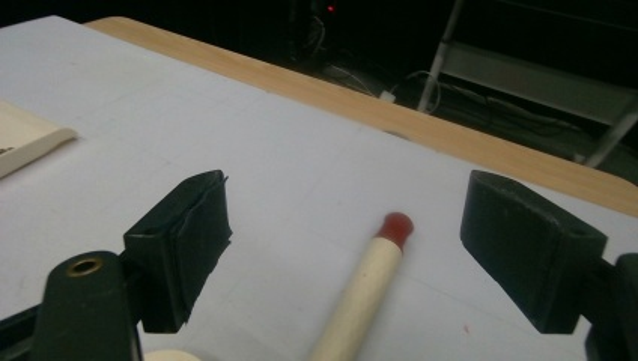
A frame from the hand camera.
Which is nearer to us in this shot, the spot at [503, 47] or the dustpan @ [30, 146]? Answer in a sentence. Of the spot at [503, 47] and the dustpan @ [30, 146], the shallower in depth is the dustpan @ [30, 146].
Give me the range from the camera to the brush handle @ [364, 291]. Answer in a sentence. The distance from the camera to the brush handle @ [364, 291] is 18.7 centimetres.
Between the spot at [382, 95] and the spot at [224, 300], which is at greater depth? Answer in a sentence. In this photo, of the spot at [382, 95] and the spot at [224, 300], the more distant one is the spot at [382, 95].
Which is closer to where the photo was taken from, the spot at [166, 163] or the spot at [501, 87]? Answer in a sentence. In this photo, of the spot at [166, 163] and the spot at [501, 87], the one closer to the camera is the spot at [166, 163].
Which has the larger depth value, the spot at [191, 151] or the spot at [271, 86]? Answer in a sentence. Of the spot at [191, 151] and the spot at [271, 86], the camera is farther from the spot at [271, 86].
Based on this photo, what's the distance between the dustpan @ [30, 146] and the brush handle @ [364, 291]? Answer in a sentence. The brush handle @ [364, 291] lies at a distance from the dustpan @ [30, 146] of about 28.1 centimetres.
